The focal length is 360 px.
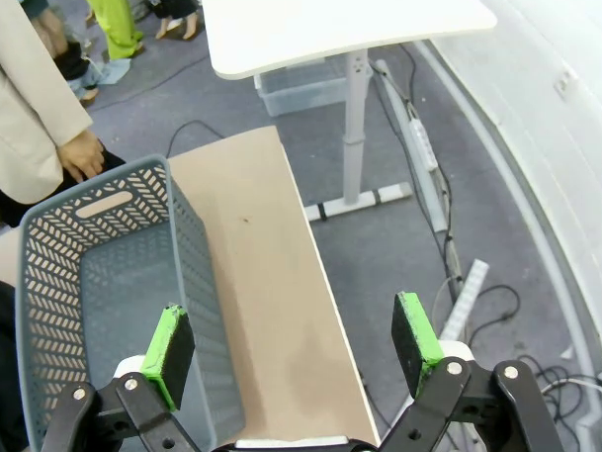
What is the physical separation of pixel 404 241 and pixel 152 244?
109.0 centimetres

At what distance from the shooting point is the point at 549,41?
2.917 feet

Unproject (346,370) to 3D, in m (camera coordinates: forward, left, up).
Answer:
(0.366, -0.049, -0.156)

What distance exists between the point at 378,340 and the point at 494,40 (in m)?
1.29

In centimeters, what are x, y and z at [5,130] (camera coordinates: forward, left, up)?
(49.7, 55.9, 18.4)

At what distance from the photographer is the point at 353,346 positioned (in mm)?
1225

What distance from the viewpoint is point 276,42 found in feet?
1.97

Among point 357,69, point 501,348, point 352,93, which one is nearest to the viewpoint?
point 357,69

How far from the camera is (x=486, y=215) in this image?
4.473 ft

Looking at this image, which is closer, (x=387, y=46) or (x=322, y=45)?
(x=322, y=45)

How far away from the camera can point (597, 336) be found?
1005 millimetres

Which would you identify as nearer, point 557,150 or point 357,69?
point 357,69

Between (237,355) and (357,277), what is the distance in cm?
98.2

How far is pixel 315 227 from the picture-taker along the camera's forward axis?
1423 mm

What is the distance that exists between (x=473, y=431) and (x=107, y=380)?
120.8 centimetres

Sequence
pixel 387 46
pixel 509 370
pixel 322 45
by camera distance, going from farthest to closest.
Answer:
pixel 387 46
pixel 322 45
pixel 509 370

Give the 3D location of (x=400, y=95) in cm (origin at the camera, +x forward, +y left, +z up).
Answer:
(164.7, -49.0, 64.2)

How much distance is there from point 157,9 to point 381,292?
7.236 ft

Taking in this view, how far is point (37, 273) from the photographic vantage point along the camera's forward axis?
0.35m

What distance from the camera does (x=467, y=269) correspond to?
128.6cm

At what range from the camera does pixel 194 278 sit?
0.34 m

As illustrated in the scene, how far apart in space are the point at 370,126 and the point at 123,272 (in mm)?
1389

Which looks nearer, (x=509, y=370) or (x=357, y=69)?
(x=509, y=370)
